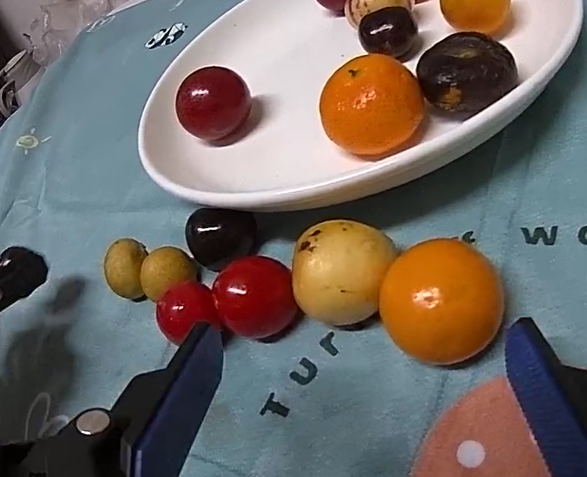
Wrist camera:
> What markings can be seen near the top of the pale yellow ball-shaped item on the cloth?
It has dark brown spots and blotches near its top.
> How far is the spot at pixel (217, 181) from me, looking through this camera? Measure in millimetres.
230 mm
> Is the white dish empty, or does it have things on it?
It has several round items on it.
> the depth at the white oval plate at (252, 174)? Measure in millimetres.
231 mm
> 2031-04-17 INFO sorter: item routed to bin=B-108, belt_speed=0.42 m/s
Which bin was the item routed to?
The item was routed to bin B-108.
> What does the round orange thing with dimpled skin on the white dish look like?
It looks like a small orange or mandarin.
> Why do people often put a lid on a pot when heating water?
A lid traps heat so the water boils sooner.
